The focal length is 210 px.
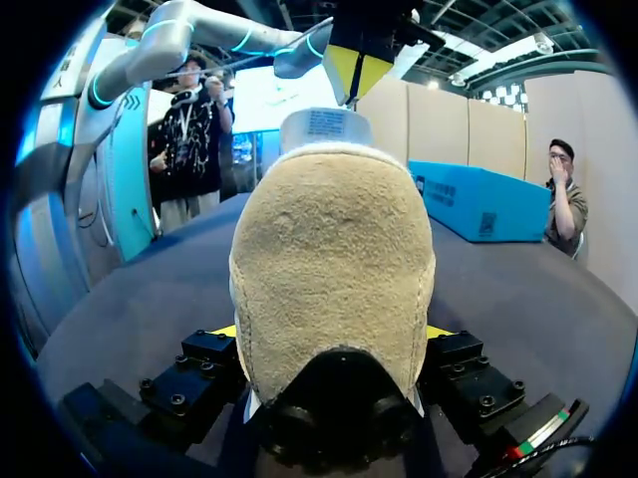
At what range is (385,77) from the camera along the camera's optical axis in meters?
1.585

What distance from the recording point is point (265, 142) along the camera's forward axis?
1980 millimetres

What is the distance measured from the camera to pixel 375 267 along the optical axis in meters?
0.064

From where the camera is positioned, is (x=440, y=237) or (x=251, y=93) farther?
(x=251, y=93)

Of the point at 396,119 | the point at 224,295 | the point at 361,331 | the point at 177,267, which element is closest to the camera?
the point at 361,331

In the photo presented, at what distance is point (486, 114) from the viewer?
1.675 m

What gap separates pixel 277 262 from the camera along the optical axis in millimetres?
63

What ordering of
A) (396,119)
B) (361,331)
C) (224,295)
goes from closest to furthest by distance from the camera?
(361,331), (224,295), (396,119)

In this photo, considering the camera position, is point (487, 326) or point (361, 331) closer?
point (361, 331)

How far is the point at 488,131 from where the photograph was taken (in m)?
1.765

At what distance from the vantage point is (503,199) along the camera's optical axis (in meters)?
0.304

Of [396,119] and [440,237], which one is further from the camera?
[396,119]

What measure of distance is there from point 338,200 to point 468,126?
2.760 meters

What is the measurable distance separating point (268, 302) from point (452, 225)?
1.439 ft

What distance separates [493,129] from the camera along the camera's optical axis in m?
1.728

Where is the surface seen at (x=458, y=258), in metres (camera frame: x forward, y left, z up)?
(0.278, -0.190, -0.020)

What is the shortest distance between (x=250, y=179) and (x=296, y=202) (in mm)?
2254

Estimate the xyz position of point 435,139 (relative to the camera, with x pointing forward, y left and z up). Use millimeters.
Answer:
(1925, -1134, 1169)

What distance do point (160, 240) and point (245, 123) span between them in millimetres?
1620

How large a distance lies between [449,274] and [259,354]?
0.808 ft

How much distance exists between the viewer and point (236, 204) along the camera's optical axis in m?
0.628

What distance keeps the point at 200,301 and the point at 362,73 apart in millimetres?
243

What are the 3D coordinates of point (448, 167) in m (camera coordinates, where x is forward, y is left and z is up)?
(0.394, -0.255, 0.172)
